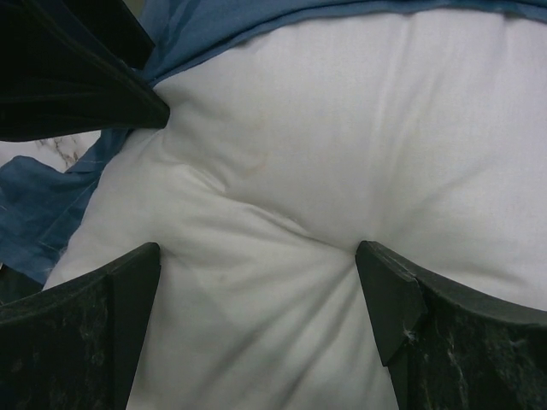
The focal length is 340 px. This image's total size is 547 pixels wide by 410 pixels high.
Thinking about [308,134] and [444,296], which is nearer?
[444,296]

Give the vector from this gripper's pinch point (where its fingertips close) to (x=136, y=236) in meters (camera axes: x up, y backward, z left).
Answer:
(0.005, -0.003, 0.056)

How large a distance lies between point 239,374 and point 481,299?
0.312ft

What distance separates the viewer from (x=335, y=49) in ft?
0.466

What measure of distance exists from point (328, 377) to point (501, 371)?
0.261 feet

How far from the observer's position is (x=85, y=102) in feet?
0.492

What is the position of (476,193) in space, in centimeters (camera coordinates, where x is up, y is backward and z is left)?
(0.5, -13.1, -7.9)

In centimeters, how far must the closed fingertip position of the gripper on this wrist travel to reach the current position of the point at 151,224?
5.0

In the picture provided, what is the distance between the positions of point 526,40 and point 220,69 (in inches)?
5.20

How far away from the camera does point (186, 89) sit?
15.3 centimetres

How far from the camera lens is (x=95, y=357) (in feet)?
0.300

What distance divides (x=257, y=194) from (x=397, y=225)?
6.0cm

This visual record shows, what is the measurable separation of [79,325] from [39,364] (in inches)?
0.57

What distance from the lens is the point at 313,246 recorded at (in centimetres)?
14.4

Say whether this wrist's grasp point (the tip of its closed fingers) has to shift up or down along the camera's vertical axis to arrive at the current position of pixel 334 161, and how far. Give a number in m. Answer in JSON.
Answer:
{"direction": "up", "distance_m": 0.037}

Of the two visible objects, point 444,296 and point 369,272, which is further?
point 369,272

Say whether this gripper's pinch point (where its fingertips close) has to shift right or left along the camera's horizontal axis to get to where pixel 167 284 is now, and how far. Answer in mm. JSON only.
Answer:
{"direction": "left", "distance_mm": 39}

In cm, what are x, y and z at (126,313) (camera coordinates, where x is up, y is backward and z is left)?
(-3.6, -11.1, 4.9)

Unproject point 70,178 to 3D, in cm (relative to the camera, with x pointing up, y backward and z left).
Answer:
(1.9, -22.1, 13.6)

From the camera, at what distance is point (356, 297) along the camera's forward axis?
5.48 inches

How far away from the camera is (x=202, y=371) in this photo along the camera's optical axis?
0.136 m

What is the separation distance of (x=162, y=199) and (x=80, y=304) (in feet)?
0.235

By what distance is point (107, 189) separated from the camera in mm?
170

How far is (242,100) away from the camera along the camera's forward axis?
0.144m
